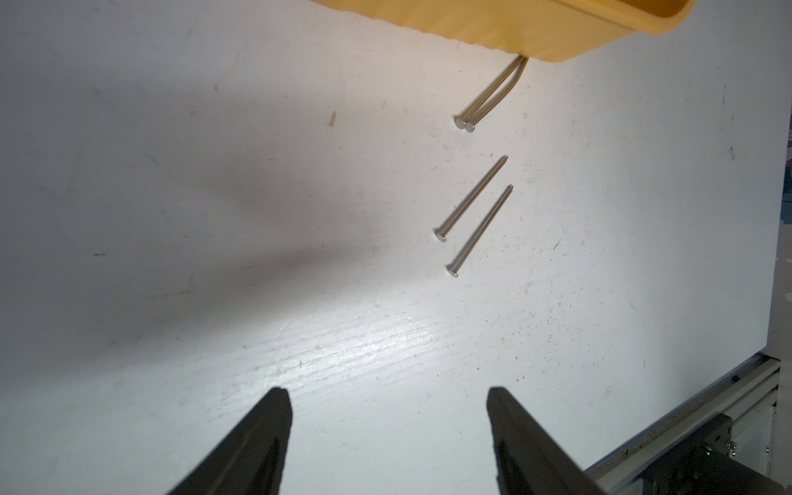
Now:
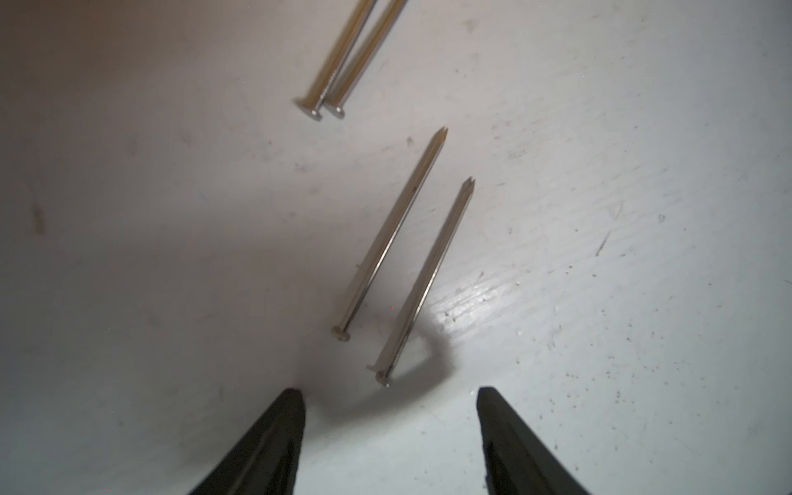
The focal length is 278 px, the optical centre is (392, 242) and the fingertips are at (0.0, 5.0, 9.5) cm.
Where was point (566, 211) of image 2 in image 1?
[545, 220]
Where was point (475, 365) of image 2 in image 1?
[490, 286]
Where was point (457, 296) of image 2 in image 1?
[492, 243]
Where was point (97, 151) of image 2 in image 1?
[368, 100]
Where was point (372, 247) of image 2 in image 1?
[464, 200]
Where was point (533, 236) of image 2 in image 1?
[529, 226]
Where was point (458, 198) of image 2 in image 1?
[504, 192]
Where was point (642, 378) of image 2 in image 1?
[562, 331]
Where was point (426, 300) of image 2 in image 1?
[479, 239]
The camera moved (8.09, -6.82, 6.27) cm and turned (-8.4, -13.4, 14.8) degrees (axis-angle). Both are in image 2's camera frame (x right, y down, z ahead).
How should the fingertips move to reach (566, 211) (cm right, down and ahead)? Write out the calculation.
In image 1: (545, 220)
Lens distortion: small
Corrected for the turn = (545, 220) rotated by (8.4, 13.4, -14.8) degrees = (632, 113)
Disparity in y = 113 − 211 = -98 px
Pixels from centre = 113 − 242 = -129 px
Depth = (focal length × move down − pixels from centre × move ahead) ÷ disparity = (278 × (-6.82) − (-129) × 6.27) ÷ (-98) = (-1895.96 − (-808.83)) ÷ (-98) = -1087.13 ÷ (-98) = 11.1 cm
Right of the camera = (x − centre x) × depth ÷ focal length = (566 − 392) × 11.1 ÷ 278 = 6.9 cm
Down from the camera = (y − centre y) × depth ÷ focal length = (211 − 242) × 11.1 ÷ 278 = -1.2 cm
From the fingertips = (right, down, depth) − fingertips = (6.9, -1.2, 11.1) − (0.0, 5.0, 9.5) = (6.9, -6.2, 1.6) cm
If I closed now, would that point be between the fingertips? no
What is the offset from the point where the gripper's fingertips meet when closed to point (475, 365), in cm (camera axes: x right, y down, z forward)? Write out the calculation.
In image 1: (490, 286)
Lens distortion: small
Corrected for the turn = (490, 286) rotated by (8.4, 13.4, -14.8) degrees = (574, 209)
Disparity in y = 209 − 365 = -156 px
Pixels from centre = 209 − 242 = -33 px
Depth = (focal length × move down − pixels from centre × move ahead) ÷ disparity = (278 × (-6.82) − (-33) × 6.27) ÷ (-156) = (-1895.96 − (-206.91)) ÷ (-156) = -1689.05 ÷ (-156) = 10.8 cm
Right of the camera ≈ 3.2 cm
Down from the camera ≈ 4.5 cm
From the fingertips = (right, down, depth) − fingertips = (3.2, 4.5, 10.8) − (0.0, 5.0, 9.5) = (3.2, -0.5, 1.3) cm
If I closed now, would that point be between the fingertips? maybe
